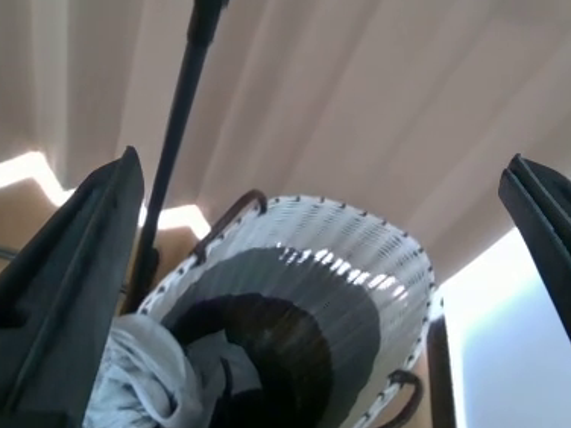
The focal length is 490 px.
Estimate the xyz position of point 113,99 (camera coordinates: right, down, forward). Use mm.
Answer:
(-338, -225, 967)

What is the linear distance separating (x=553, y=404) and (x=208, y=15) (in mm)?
836

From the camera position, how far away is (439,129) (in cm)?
99.7

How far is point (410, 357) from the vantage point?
66.0cm

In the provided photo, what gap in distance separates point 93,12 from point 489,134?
0.78m

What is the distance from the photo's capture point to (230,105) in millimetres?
968

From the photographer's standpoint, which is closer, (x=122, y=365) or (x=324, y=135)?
(x=122, y=365)

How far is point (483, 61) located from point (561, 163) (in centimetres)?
28.1

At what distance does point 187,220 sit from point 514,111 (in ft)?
2.50

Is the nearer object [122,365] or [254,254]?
[122,365]

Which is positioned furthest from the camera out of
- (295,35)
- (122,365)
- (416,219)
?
(416,219)

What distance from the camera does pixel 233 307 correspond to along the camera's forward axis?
0.97 m

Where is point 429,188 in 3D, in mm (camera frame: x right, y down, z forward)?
(318, -55, 1088)

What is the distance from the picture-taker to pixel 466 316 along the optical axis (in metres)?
1.12

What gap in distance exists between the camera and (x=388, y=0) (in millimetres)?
773

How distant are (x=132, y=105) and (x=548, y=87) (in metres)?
0.80

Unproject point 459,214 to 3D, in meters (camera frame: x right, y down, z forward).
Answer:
(0.395, 0.002, 1.116)

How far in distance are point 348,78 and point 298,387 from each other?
599 mm

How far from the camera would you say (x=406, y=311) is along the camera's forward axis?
77.9 centimetres

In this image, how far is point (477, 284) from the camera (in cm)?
112.6

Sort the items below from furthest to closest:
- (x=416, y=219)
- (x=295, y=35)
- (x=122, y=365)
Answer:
(x=416, y=219)
(x=295, y=35)
(x=122, y=365)

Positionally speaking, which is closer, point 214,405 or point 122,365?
point 122,365

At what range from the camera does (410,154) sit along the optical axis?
1.05m
